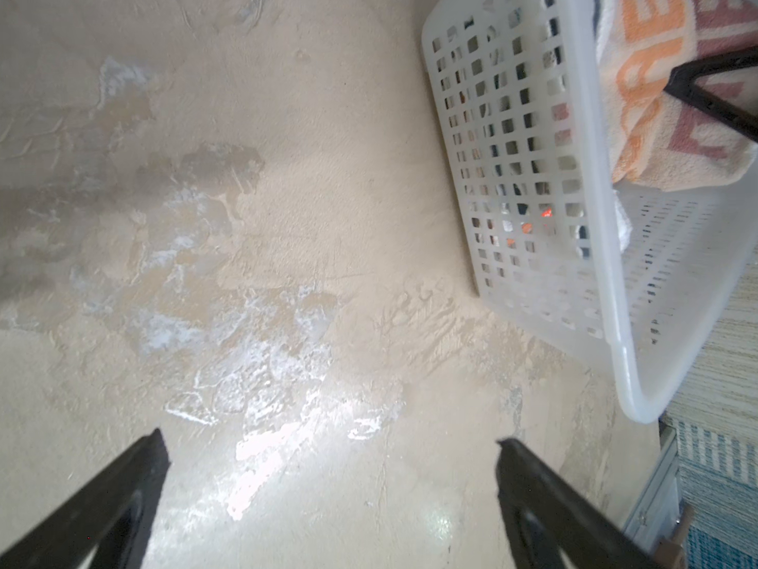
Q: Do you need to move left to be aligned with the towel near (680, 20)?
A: No.
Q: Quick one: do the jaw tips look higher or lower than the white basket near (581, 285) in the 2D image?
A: Lower.
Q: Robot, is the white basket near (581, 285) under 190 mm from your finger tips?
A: Yes.
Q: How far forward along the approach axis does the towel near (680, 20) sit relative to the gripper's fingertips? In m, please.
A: 0.204
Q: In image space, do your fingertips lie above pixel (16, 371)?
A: No.
